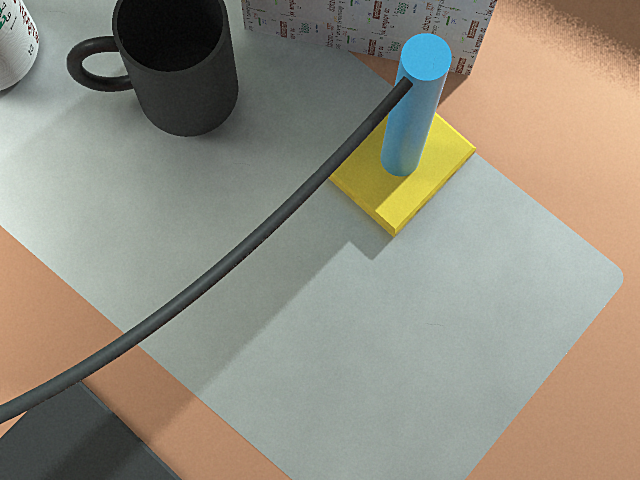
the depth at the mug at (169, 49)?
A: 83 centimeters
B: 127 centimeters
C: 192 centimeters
A
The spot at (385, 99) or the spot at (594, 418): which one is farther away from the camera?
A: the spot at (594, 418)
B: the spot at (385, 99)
A
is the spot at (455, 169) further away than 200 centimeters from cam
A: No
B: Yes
A
